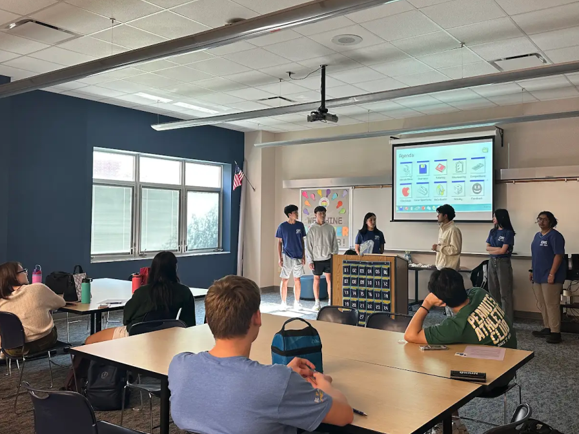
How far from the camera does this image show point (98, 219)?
339 inches

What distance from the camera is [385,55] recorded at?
19.1ft

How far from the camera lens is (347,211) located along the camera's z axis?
984 centimetres

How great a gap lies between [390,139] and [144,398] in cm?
618

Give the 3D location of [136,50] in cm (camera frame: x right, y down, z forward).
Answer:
(-133, -145, 476)

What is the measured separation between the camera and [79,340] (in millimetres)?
6409

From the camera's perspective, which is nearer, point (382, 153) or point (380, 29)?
point (380, 29)

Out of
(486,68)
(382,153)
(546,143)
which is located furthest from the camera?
(382,153)

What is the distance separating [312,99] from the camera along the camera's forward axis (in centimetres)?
810

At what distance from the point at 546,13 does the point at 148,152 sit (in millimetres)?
6544

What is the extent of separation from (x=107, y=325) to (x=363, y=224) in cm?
417

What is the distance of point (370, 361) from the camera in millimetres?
2710

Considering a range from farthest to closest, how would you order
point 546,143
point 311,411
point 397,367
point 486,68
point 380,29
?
point 546,143
point 486,68
point 380,29
point 397,367
point 311,411

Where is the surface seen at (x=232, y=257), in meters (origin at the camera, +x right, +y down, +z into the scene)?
(-1.11, 0.80, 10.68)

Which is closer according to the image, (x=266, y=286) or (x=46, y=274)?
(x=46, y=274)

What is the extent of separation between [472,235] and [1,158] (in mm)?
6695

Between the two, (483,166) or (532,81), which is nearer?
(532,81)

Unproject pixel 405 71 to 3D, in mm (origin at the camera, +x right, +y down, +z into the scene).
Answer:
(1414, -1765, 6448)

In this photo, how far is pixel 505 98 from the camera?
24.9 ft

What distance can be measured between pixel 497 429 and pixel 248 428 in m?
0.81

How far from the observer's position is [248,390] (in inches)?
66.5

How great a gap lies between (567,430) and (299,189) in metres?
7.37

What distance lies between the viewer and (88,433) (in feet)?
7.19
